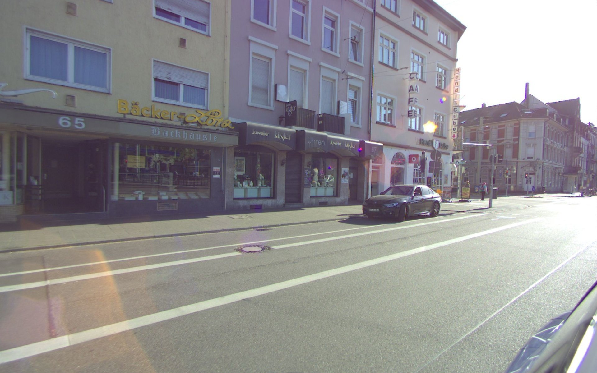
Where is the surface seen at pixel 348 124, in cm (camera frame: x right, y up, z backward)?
(298, 310, -1712)

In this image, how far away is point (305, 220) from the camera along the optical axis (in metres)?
11.6

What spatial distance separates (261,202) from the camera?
1459 centimetres

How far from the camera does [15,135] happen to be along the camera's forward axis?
11128 millimetres

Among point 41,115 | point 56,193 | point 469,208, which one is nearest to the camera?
point 41,115

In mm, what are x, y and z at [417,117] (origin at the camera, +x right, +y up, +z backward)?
(9284, 4765, -23367)

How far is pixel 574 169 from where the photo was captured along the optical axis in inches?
2330

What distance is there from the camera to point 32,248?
6643mm

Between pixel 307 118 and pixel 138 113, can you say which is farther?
pixel 307 118

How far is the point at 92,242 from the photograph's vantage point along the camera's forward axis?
7325 mm

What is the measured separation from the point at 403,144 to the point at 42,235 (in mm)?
19980

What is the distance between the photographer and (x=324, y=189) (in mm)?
17767

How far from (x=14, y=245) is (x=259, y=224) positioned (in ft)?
19.9

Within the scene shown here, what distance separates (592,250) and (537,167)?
49917mm

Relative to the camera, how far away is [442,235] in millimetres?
8801

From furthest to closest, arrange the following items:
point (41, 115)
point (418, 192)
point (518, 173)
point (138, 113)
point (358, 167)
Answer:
point (518, 173), point (358, 167), point (418, 192), point (138, 113), point (41, 115)

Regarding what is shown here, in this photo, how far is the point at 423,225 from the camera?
35.7 ft

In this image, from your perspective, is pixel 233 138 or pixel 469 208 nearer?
pixel 233 138

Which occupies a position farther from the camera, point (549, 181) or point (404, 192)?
point (549, 181)

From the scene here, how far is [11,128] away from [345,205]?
14.1m

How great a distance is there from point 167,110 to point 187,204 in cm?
374

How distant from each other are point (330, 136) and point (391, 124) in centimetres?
731

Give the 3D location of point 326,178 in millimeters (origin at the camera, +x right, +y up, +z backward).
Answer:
(1881, 259, -18275)
